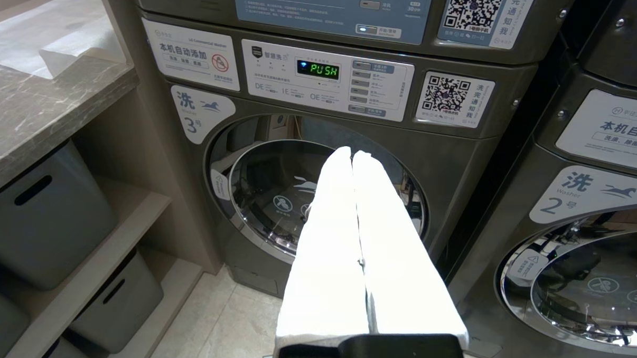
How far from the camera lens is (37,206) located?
0.692 metres

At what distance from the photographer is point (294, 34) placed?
0.524 m

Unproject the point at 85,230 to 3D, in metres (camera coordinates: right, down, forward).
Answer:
(-0.565, 0.125, 0.832)

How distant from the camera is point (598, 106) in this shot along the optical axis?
48.3 centimetres

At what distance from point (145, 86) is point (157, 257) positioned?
32.03 inches

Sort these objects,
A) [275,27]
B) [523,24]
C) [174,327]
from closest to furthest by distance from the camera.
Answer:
1. [523,24]
2. [275,27]
3. [174,327]

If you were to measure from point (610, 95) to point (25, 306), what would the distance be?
1.188 metres

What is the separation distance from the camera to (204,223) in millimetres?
1097

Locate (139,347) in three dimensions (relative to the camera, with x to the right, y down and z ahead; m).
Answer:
(-0.577, 0.542, 1.094)

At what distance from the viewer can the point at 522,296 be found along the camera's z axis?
81.1cm

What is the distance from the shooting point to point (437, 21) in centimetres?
46.5

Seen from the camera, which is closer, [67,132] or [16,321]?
[67,132]

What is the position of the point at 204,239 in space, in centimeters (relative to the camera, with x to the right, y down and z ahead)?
(-37.8, 19.8, 113.3)

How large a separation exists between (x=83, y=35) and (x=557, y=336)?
4.353 feet

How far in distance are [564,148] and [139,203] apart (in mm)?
1004

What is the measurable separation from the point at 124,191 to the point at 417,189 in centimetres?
81.5

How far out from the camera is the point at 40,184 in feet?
2.226

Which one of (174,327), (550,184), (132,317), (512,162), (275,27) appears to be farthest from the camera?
(174,327)

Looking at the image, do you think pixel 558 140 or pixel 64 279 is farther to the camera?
pixel 64 279

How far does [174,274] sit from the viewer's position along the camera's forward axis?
1267mm

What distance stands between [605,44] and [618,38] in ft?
0.047

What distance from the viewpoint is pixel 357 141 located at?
0.647m

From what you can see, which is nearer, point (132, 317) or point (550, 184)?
point (550, 184)
